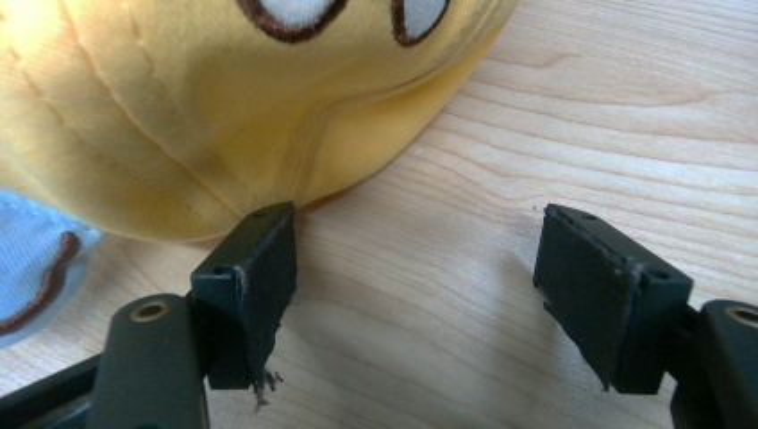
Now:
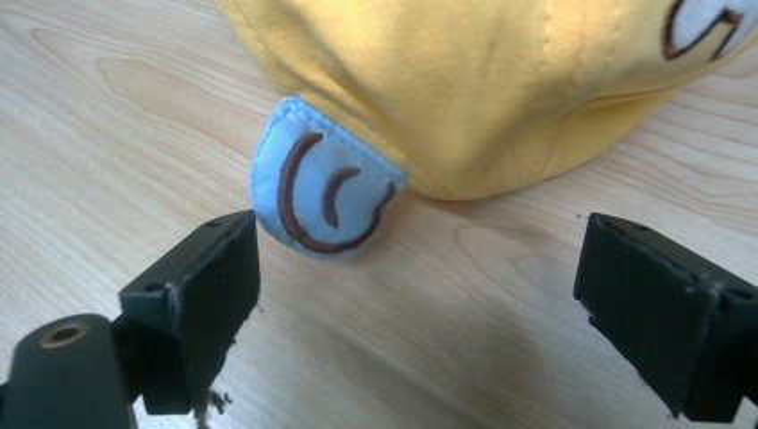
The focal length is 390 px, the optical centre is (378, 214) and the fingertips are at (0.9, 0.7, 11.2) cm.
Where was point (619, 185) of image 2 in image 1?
[413, 196]
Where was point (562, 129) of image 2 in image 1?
[312, 139]
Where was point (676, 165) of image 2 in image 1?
[476, 167]
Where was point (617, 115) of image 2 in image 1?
[393, 115]
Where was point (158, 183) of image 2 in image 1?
out of view
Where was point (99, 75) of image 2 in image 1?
out of view
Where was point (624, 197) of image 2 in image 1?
[418, 211]
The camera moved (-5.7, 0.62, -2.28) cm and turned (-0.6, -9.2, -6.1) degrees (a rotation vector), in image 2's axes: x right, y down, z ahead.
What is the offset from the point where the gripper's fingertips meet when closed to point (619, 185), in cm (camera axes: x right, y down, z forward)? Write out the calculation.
In image 1: (413, 196)
Lens distortion: small
Without the rotation = (413, 196) rotated by (0.6, 9.2, 6.1) degrees = (480, 199)
Disparity in x = 480 - 619 = -139 px
Pixels from centre = 480 - 378 = 102 px
Depth = (focal length * move right - pixels from centre * move ahead) / disparity = (390 * (-5.7) - 102 * (-2.28)) / (-139) = (-2223 - (-232.56)) / (-139) = -1990.44 / (-139) = 14.3 cm
Right of the camera = (x - centre x) * depth / focal length = (619 - 378) * 14.3 / 390 = 8.8 cm
Down from the camera = (y - centre y) * depth / focal length = (185 - 214) * 14.3 / 390 = -1.1 cm
Offset = (right, down, depth) - fingertips = (8.8, -1.1, 14.3) - (0.9, 0.7, 11.2) = (7.9, -1.8, 3.1) cm
If I closed now, would that point be between the fingertips? no
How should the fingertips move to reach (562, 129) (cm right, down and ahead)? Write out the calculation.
In image 1: (312, 139)
Lens distortion: small
Without the rotation = (312, 139) rotated by (0.6, 9.2, 6.1) degrees = (383, 132)
Disparity in x = 383 - 562 = -179 px
Pixels from centre = 383 - 378 = 5 px
Depth = (focal length * move right - pixels from centre * move ahead) / disparity = (390 * (-5.7) - 5 * (-2.28)) / (-179) = (-2223 - (-11.4)) / (-179) = -2211.6 / (-179) = 12.4 cm
Right of the camera = (x - centre x) * depth / focal length = (562 - 378) * 12.4 / 390 = 5.9 cm
Down from the camera = (y - centre y) * depth / focal length = (129 - 214) * 12.4 / 390 = -2.7 cm
Offset = (right, down, depth) - fingertips = (5.9, -2.7, 12.4) - (0.9, 0.7, 11.2) = (5.0, -3.4, 1.2) cm
If I closed now, would that point be between the fingertips? no
